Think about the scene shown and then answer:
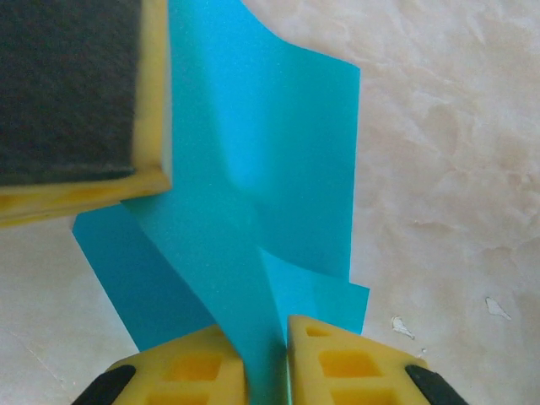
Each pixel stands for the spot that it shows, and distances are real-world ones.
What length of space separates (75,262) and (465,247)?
0.163 metres

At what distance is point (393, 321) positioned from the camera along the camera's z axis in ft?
0.452

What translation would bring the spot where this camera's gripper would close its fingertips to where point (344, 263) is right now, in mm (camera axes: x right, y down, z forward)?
(29, -13, 38)

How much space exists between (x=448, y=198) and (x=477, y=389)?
85mm

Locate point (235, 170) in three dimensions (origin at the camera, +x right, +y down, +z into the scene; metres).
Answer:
(-0.013, -0.013, 0.121)

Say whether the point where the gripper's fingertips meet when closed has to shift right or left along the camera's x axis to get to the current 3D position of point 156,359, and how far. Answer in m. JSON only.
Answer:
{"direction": "left", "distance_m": 0.024}

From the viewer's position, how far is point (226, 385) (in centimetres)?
5.8

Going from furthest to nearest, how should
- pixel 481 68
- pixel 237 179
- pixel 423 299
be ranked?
pixel 481 68, pixel 423 299, pixel 237 179

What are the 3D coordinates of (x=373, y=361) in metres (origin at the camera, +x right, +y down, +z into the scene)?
(0.021, 0.031, 0.066)

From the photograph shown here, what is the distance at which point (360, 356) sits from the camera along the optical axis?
70 millimetres

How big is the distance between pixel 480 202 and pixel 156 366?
163 millimetres

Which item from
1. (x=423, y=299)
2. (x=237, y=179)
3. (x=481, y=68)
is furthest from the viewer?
(x=481, y=68)

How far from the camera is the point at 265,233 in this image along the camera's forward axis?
0.120 m

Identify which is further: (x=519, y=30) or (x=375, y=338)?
(x=519, y=30)

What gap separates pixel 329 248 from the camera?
0.418 feet

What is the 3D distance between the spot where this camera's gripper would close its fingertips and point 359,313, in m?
0.055

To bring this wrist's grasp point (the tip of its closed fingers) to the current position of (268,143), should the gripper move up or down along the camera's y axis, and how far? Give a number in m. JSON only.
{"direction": "up", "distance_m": 0.060}

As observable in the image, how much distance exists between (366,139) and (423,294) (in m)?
0.073

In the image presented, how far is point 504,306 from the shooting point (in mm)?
155

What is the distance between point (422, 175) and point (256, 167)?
0.082 meters

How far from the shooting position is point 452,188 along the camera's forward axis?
6.24 inches

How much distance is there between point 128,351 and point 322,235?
79 millimetres

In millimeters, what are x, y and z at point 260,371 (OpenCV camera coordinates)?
(-2, 36, 72)

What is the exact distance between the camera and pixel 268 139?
0.130m

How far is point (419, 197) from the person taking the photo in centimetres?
15.2

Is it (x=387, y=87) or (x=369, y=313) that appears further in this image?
(x=387, y=87)

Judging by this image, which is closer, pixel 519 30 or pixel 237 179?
pixel 237 179
